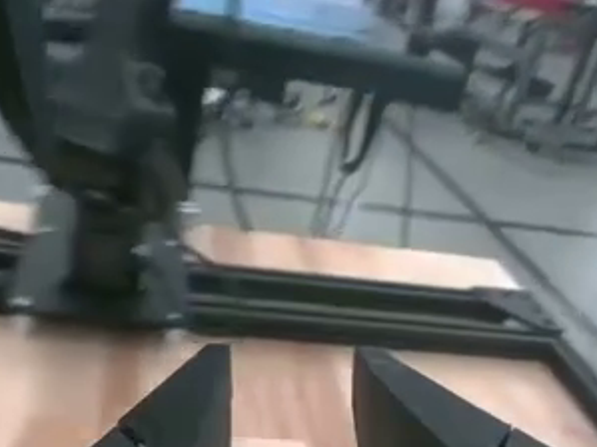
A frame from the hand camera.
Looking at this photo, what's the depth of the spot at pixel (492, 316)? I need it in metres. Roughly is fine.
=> Approximately 0.6 m.
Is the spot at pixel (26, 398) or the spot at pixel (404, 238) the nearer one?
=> The spot at pixel (26, 398) is nearer the lens.
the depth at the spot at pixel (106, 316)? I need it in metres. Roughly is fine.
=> The depth is 0.4 m.
